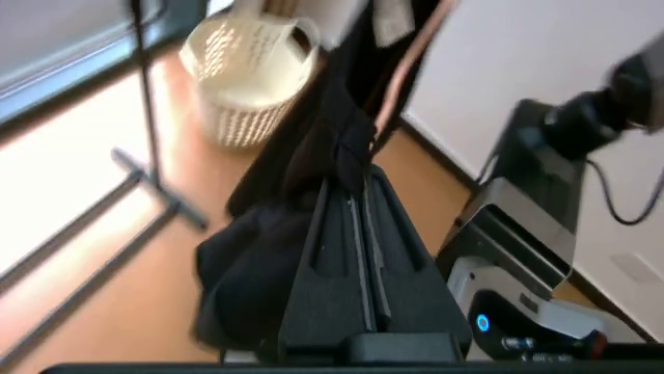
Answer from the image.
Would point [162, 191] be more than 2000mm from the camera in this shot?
No.
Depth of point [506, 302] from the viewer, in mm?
398mm.
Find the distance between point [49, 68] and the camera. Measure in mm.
1104mm.
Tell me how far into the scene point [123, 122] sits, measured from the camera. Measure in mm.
1183mm.
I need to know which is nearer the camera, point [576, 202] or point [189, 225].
Point [576, 202].
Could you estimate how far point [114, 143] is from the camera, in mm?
1143mm.
